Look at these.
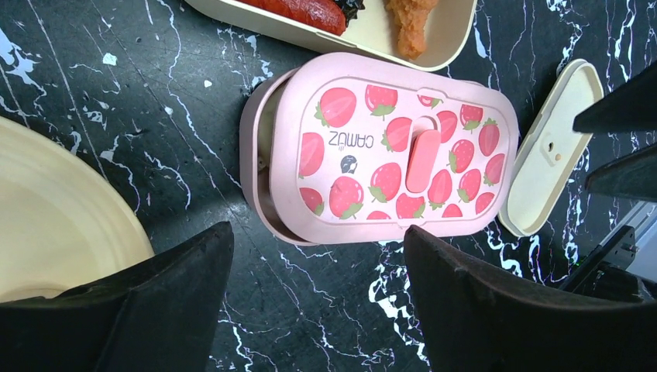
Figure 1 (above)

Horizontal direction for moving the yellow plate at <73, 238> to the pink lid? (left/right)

right

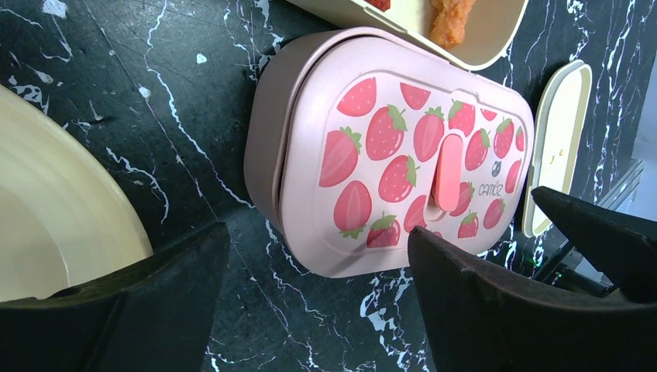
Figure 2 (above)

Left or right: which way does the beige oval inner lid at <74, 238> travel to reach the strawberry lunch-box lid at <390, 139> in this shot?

right

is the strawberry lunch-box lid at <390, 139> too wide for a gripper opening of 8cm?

yes

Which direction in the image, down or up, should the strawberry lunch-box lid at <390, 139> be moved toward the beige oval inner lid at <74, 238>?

down

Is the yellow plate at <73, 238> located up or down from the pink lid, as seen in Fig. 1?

down

